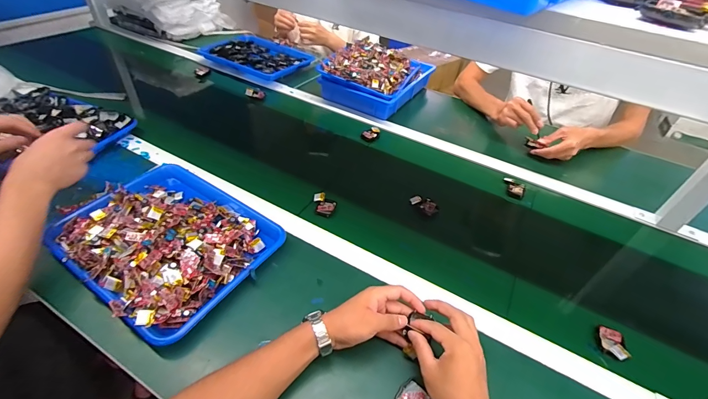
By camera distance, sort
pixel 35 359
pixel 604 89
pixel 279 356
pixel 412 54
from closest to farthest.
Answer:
pixel 604 89, pixel 279 356, pixel 35 359, pixel 412 54

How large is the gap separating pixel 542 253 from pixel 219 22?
1.443m

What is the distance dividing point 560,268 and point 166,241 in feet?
3.781

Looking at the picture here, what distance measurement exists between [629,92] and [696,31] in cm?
6.0

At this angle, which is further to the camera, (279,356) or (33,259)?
(33,259)

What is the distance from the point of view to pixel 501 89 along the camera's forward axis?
105.6 cm

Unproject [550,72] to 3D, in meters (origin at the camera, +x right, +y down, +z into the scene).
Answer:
(0.185, -0.119, 0.311)

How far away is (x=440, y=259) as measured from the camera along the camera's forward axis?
0.620m

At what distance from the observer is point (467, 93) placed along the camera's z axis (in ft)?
3.332

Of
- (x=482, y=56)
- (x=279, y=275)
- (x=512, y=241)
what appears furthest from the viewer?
(x=512, y=241)

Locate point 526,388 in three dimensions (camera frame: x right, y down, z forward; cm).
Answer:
(23.7, 25.8, 45.5)

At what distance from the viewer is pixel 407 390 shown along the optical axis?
1.418 feet

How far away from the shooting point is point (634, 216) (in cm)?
71.8

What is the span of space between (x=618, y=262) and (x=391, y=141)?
2.032 ft

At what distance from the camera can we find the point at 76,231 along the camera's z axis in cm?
55.4

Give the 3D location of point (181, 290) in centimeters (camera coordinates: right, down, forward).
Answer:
(-24.6, 13.0, 48.3)

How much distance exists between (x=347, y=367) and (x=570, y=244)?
956 millimetres

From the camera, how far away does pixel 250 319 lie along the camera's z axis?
492mm

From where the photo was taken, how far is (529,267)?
1.171 m

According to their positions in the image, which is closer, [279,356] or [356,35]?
[279,356]

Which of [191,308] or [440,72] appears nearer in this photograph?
[191,308]

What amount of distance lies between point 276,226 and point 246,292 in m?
0.130

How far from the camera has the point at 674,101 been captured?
0.894 ft
